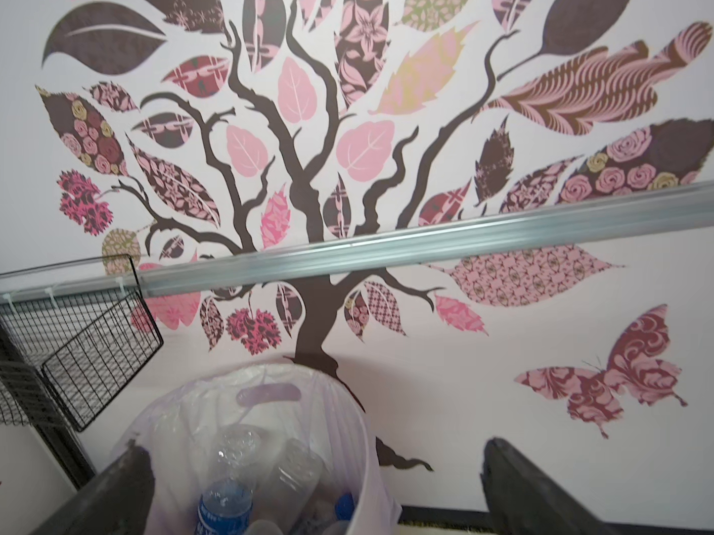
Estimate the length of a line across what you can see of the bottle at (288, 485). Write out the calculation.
Actual size ≈ 5.5 cm
Opposite edges: (269, 474), (309, 497)
Size in pixels = √((309 - 269)² + (497 - 474)²) = 46 px
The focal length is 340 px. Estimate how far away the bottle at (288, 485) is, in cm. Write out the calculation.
Distance = focal length · actual size / size in pixels = 340 · 5.5 / 46 = 40.7 cm
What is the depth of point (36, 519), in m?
0.648
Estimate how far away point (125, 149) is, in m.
0.423
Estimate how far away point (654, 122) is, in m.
0.302
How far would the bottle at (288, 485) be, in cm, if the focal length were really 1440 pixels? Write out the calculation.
Distance = focal length · actual size / size in pixels = 1440 · 5.5 / 46 = 172.2 cm
